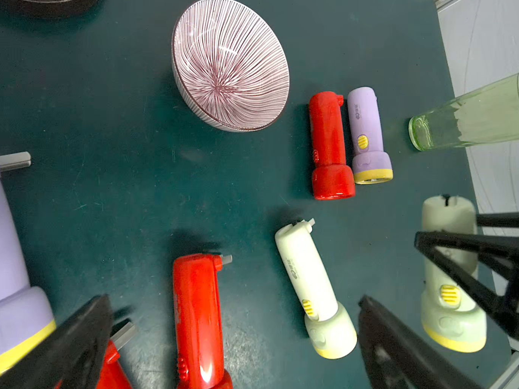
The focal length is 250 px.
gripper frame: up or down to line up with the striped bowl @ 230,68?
up

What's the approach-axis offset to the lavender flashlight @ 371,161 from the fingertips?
approximately 22.4 centimetres

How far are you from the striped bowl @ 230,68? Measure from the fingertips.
approximately 22.2 centimetres

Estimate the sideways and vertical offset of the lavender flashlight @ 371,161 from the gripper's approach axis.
17.0 centimetres right, then 4.5 centimetres down

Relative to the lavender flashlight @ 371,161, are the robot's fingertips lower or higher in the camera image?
lower

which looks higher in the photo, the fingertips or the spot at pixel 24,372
the fingertips

